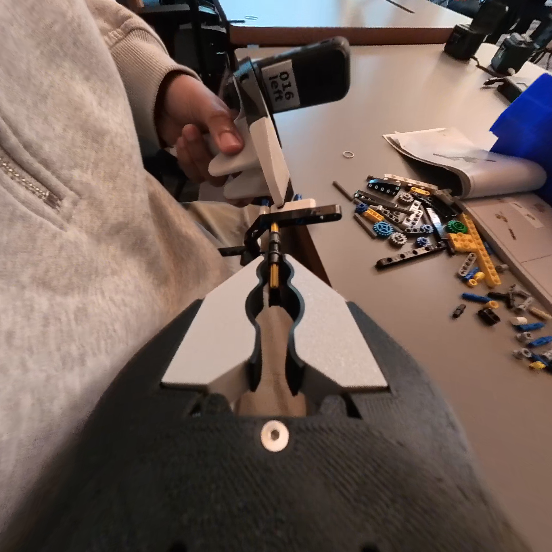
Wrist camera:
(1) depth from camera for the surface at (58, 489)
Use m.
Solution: 0.088
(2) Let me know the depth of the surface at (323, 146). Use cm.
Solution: 35.8
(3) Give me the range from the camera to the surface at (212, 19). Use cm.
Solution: 67.6
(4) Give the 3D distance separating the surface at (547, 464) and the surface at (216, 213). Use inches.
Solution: 15.1
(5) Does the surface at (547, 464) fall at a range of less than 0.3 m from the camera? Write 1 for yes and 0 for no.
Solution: 1
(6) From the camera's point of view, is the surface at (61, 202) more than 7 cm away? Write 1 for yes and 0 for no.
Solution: 1
